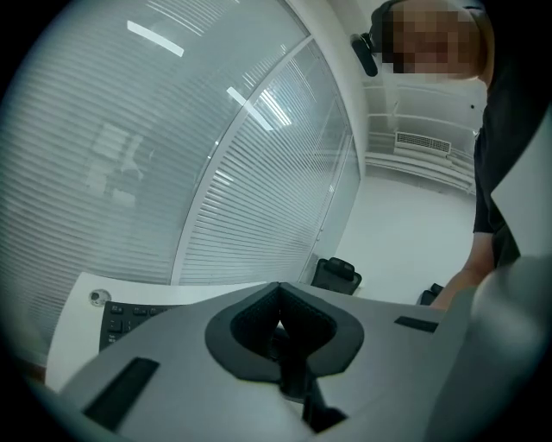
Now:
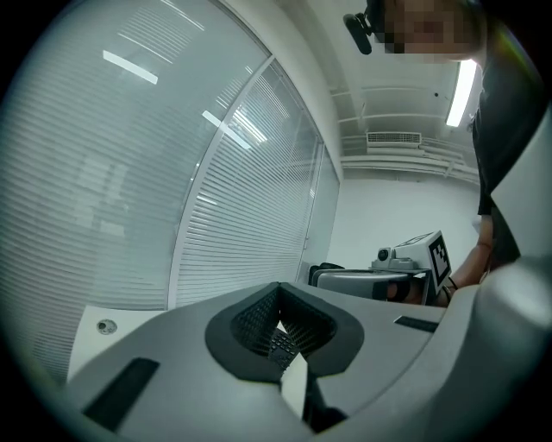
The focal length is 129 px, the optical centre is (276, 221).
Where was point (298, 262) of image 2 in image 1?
[309, 253]
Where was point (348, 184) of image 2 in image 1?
[370, 182]
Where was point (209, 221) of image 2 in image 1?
[224, 199]
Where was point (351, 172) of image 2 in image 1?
[374, 170]
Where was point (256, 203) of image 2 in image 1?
[275, 187]
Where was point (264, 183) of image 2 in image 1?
[285, 167]
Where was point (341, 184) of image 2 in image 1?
[361, 180]
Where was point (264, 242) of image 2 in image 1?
[277, 228]
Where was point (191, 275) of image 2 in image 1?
[200, 254]
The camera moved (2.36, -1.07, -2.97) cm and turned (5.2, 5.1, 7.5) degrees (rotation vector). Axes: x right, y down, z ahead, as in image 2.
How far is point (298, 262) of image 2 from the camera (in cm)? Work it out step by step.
In image 1: (309, 253)
Lens distortion: small
Without the rotation = (309, 253) rotated by (-5.2, -5.1, -7.5) degrees = (302, 261)
Shift in x = 302 − 298 = 4 px, too small to triangulate
Depth by eye ≈ 119.8 cm
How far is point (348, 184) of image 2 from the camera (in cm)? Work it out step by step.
In image 1: (370, 182)
Lens distortion: too large to triangulate
Depth by eye ≈ 218.1 cm
